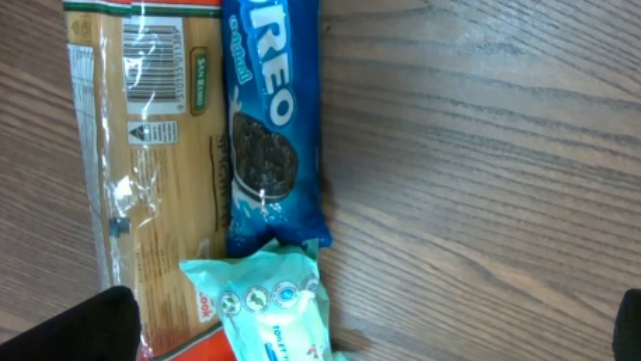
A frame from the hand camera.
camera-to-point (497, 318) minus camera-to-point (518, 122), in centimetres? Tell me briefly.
Point (497, 318) is more remote from the camera than point (518, 122) by 4.3cm.
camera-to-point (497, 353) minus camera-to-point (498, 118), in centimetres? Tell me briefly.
Point (497, 353) is more remote from the camera than point (498, 118) by 5.1cm.
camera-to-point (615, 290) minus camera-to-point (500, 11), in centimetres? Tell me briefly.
Point (615, 290) is more remote from the camera than point (500, 11) by 4.4cm.
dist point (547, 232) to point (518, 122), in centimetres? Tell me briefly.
Between point (547, 232) and point (518, 122), the distance is 7.2cm.
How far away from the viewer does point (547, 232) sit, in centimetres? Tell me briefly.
Along the camera's viewing axis, point (547, 232) is 26.5cm out.
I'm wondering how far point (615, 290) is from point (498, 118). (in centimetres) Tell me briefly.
The direct distance between point (498, 118) and point (615, 290) works out to 13.7cm.
